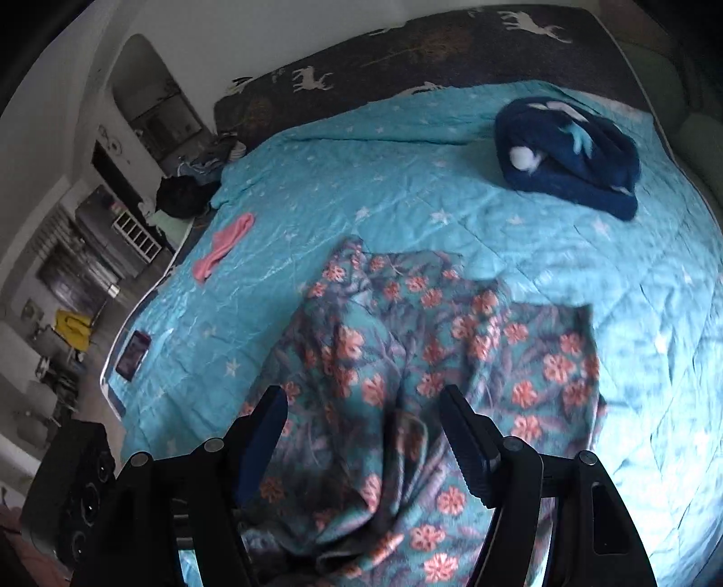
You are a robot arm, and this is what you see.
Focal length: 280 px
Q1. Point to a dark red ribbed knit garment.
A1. I can't spot any dark red ribbed knit garment.

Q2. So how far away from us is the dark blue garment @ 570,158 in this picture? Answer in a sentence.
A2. Measured from the camera, the dark blue garment @ 570,158 is 20.6 centimeters away.

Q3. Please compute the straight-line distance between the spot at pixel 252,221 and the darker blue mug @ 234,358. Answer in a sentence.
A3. The camera can't see the darker blue mug from here.

